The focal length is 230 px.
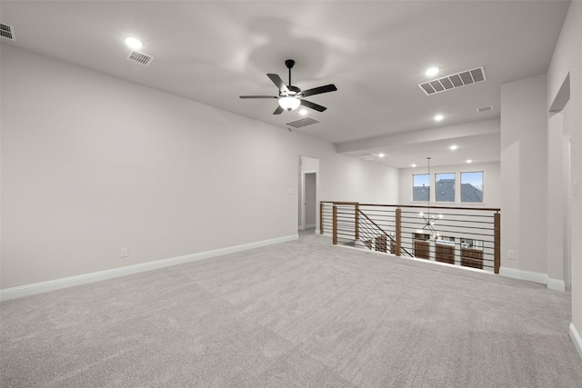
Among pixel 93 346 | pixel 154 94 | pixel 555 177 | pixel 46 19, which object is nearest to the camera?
pixel 93 346

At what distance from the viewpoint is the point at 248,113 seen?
4977 mm

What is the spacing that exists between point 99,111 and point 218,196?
2.27 metres

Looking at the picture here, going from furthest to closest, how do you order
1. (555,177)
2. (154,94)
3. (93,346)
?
1. (154,94)
2. (555,177)
3. (93,346)

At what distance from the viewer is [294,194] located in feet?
20.9

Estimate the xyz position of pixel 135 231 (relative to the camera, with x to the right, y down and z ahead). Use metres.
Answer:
(-2.45, 0.59, 3.65)

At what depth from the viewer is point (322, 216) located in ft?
23.5

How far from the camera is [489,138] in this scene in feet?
18.7

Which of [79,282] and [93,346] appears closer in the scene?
[93,346]

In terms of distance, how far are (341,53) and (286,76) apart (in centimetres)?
92

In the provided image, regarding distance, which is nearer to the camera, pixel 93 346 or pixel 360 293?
pixel 93 346

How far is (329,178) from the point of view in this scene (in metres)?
7.67

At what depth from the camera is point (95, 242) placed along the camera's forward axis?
328 cm

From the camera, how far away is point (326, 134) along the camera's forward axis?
261 inches

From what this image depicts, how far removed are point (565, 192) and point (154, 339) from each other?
5.10 metres

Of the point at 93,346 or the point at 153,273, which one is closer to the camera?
the point at 93,346

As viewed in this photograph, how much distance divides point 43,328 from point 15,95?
105 inches

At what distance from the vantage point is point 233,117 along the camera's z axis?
4980 millimetres

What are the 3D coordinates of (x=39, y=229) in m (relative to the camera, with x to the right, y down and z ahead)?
(-3.14, 0.44, 2.88)

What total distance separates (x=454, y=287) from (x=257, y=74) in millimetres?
4018

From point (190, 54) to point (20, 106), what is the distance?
2113mm

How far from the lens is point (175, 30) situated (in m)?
2.50

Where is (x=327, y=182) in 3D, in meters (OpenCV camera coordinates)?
(1.21, -0.39, 7.58)
